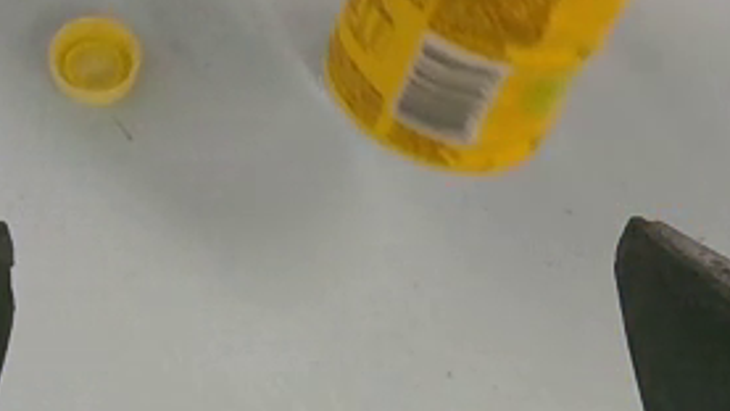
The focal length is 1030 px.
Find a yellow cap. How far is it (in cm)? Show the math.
Location: (93, 54)
Opposite edges: (51, 60), (138, 60)
Size in pixels = 138 - 51 = 87 px
Physical size ≈ 2.9 cm
Distance = focal length · physical size / size in pixels = 1030 · 2.9 / 87 = 34.3 cm
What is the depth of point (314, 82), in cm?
37.6
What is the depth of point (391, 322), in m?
0.338
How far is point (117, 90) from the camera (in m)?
0.350
